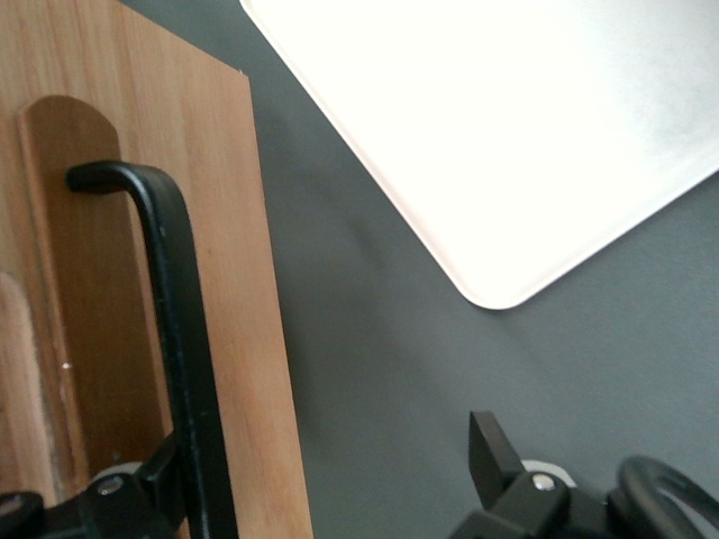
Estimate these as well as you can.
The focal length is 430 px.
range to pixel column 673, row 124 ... 28.6 cm
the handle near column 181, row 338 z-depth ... 11.4 cm
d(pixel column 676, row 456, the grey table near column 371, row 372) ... 23.4 cm
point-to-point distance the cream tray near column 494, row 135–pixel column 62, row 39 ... 27.4 cm
